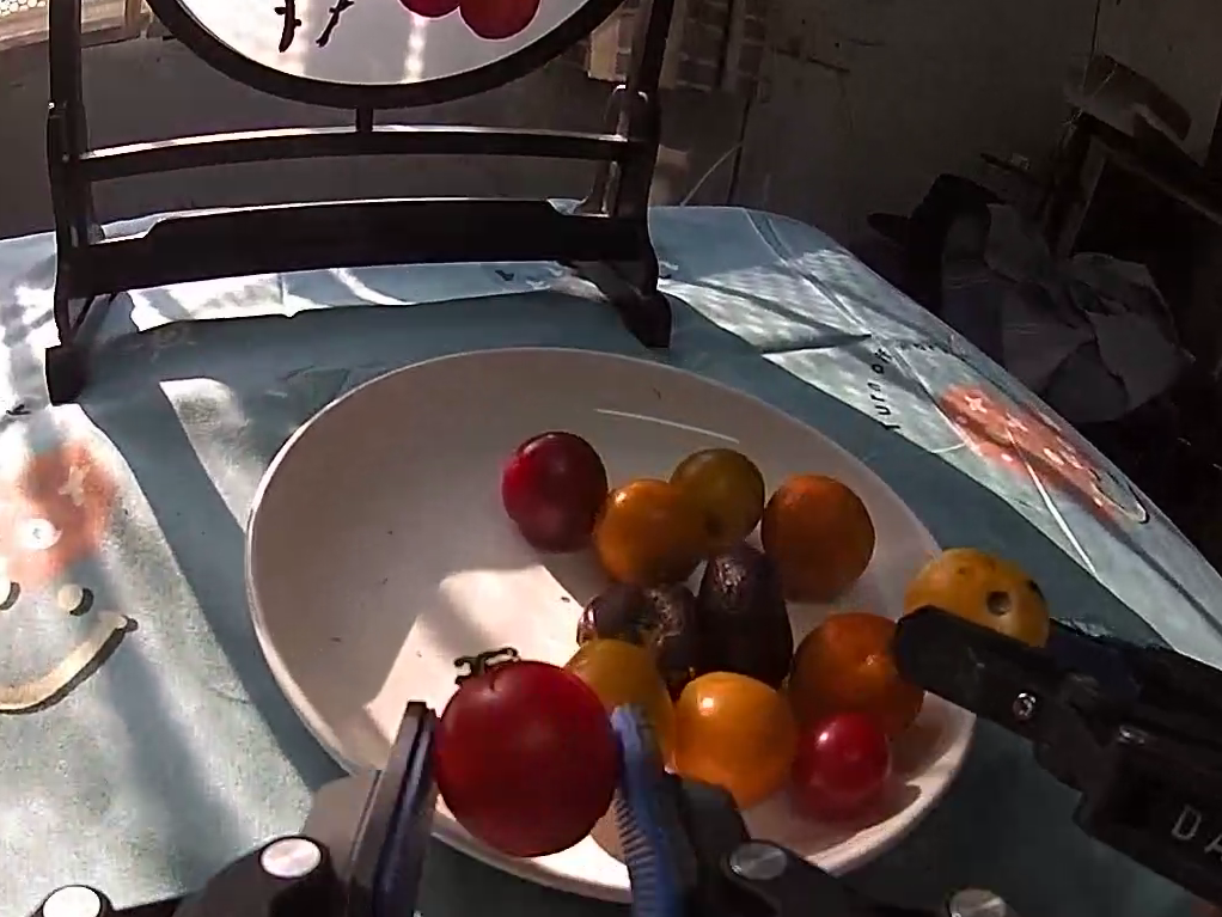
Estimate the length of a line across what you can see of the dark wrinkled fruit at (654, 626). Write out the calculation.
Actual size: about 3.6 cm
Endpoints: (598, 596), (700, 651)
Size in the image = sqrt((700 - 598)^2 + (651 - 596)^2) = 116 px
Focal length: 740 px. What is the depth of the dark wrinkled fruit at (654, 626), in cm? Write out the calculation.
Distance = focal length * actual size / size in the image = 740 * 3.6 / 116 = 23.0 cm
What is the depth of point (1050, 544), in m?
0.31
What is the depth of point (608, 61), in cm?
74.9
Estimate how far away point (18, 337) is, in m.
0.36
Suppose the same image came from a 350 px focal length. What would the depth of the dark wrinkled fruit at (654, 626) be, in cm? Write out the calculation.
Distance = focal length * actual size / size in the image = 350 * 3.6 / 116 = 10.9 cm
